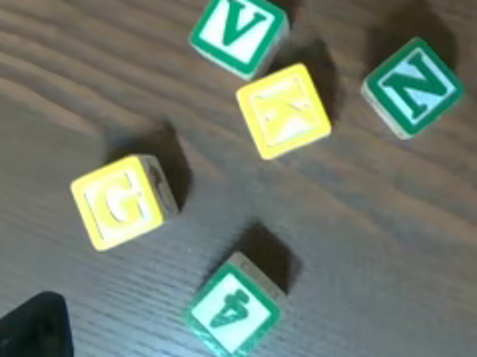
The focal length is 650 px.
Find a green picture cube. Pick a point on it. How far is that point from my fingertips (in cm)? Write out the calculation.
Where the fingertips would meet: at (281, 332), depth ≈ 9.5 cm
Green picture cube: at (240, 28), depth ≈ 26.2 cm
Forward = object depth - fingertip depth = 26.2 - 9.5 = 16.7 cm
Right of the fingertips ≈ -1.8 cm
Down from the fingertips ≈ -6.3 cm
Distance = √(forward² + right² + down²) = √(16.7² + (-1.8)² + (-6.3)²) = 17.9 cm
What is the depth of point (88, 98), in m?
0.294
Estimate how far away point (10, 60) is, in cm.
29.7
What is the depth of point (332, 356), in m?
0.278
